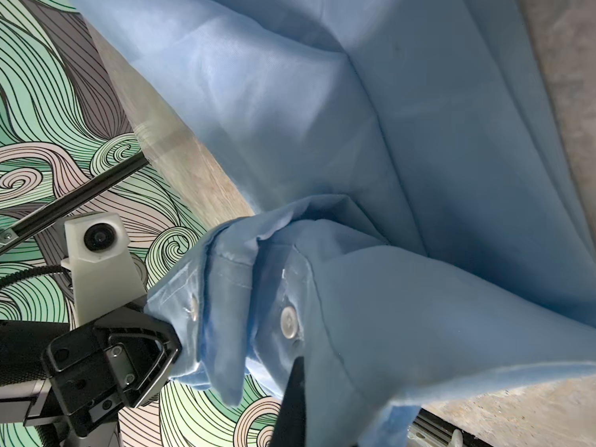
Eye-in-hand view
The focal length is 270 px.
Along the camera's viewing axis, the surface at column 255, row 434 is 802 mm out.
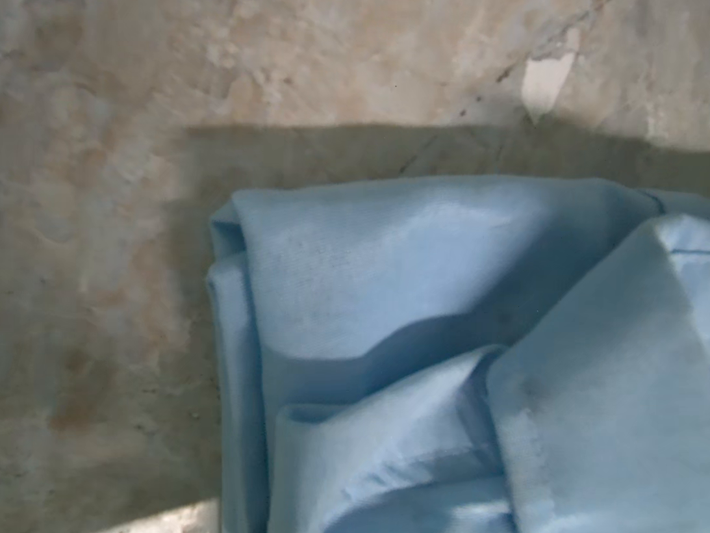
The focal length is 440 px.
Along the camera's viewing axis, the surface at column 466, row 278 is 107 mm out.
